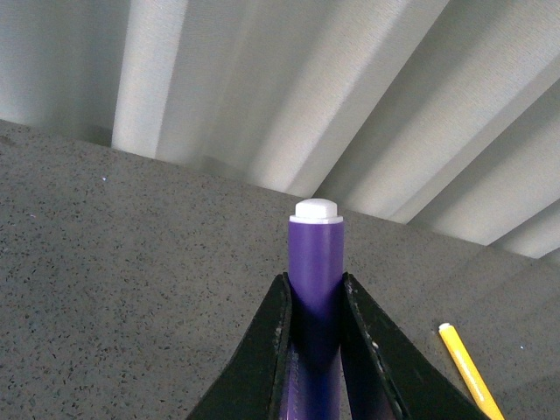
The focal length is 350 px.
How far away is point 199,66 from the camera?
0.305 metres

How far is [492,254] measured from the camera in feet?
1.820

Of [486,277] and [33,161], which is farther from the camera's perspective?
[486,277]

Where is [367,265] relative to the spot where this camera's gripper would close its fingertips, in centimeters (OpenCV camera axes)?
(9.1, 3.7, 30.0)

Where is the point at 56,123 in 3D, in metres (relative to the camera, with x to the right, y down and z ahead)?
(-0.226, -0.092, 0.349)

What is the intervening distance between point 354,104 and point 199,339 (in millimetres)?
265

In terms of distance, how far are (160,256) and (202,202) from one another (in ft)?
0.269

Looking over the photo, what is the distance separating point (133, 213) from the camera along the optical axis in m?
0.312

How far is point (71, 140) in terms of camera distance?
337 millimetres

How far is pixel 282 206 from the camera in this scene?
407mm

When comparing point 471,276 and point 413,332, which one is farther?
point 471,276

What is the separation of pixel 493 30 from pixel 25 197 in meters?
0.430

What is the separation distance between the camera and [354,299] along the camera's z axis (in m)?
0.085

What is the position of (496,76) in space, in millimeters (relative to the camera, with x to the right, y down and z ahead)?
(207, -133, 331)

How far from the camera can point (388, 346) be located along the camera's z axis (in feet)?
0.230

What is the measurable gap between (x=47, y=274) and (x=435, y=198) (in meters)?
0.480

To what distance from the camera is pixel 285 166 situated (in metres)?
0.414

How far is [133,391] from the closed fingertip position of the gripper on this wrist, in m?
0.181

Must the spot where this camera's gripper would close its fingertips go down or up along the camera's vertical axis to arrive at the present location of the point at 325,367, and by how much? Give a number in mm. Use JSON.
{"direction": "down", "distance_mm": 17}

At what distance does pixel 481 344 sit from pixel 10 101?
548 millimetres

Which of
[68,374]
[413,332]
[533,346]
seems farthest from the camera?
[533,346]

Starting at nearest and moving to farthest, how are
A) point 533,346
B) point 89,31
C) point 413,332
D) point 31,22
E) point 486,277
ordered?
point 31,22, point 89,31, point 413,332, point 533,346, point 486,277

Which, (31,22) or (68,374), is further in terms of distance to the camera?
(31,22)

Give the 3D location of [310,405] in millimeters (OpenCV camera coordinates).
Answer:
(8, 50, 91)

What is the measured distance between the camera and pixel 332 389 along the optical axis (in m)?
0.092

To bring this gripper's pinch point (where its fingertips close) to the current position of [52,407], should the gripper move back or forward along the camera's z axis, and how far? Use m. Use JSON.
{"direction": "forward", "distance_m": 0.097}

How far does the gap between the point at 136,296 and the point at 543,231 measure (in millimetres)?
629
